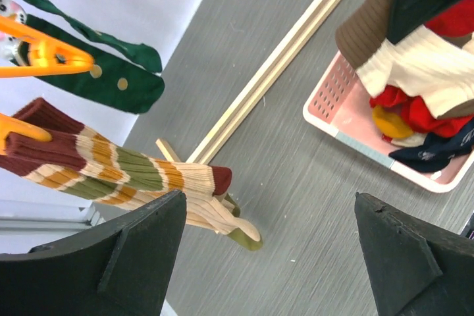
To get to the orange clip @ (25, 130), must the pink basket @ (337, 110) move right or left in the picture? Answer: left
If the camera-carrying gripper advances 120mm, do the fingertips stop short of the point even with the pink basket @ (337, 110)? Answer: Yep
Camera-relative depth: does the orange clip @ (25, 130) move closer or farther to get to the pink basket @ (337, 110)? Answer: farther
